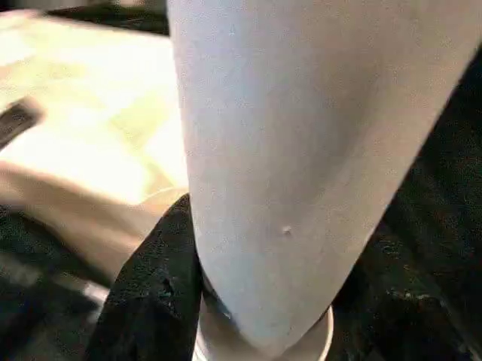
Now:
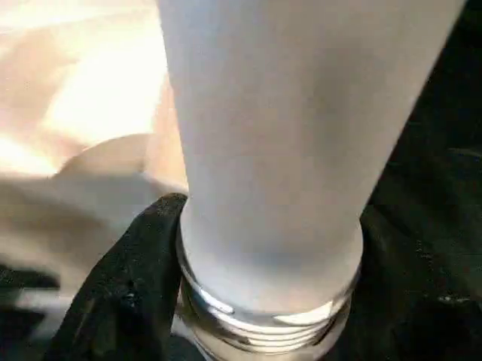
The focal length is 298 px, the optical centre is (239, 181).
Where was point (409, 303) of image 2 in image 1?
on the gripper
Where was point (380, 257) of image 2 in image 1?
on the gripper
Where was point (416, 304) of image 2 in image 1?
on the gripper
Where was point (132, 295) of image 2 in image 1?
on the gripper
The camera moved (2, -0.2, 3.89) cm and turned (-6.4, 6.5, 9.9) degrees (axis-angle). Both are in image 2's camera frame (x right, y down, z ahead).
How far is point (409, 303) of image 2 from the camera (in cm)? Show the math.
Match in image 1: it moves with the camera, so can't triangulate
Depth by eye ≈ 6.2 cm
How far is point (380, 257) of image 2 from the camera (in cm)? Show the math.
Match in image 1: it moves with the camera, so can't triangulate
Depth by eye ≈ 7.1 cm
